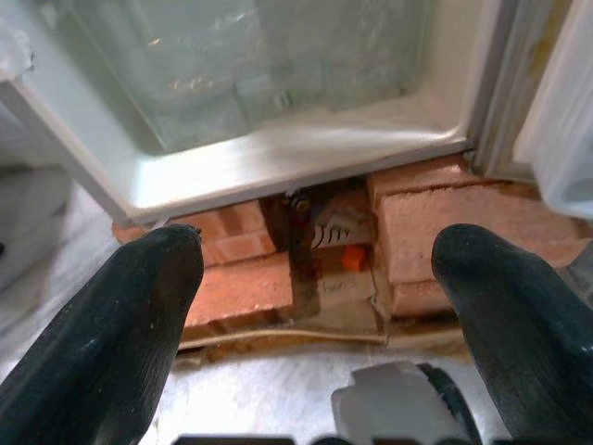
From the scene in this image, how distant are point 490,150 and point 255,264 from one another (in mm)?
358

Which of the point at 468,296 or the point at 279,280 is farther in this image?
the point at 279,280

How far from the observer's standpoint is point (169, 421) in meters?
0.53

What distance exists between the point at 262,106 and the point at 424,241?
25.4 centimetres

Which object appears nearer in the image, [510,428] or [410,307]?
[510,428]

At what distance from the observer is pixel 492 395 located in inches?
3.14

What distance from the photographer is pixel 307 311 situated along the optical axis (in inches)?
23.05

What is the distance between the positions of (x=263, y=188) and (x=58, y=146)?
0.701 feet

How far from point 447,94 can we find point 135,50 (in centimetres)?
34.3

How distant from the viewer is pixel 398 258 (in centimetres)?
42.0

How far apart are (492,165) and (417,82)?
0.480 feet

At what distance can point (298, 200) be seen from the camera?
2.235 feet

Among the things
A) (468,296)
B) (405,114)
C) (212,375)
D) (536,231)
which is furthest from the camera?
(212,375)

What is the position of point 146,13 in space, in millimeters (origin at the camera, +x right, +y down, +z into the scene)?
(-145, -205, 362)

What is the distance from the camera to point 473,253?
0.277ft

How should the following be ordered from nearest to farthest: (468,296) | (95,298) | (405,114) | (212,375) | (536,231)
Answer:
(95,298) → (468,296) → (536,231) → (405,114) → (212,375)

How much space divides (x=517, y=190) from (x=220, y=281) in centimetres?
41.8

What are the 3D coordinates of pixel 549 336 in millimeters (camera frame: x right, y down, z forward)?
(42, 19, 62)

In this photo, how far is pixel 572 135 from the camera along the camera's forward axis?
0.26 meters

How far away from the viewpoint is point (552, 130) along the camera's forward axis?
10.64 inches

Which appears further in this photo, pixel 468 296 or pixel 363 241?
pixel 363 241

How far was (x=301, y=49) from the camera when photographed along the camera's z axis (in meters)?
0.42

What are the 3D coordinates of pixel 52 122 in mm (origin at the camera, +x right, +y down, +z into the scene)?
(-225, -93, 345)
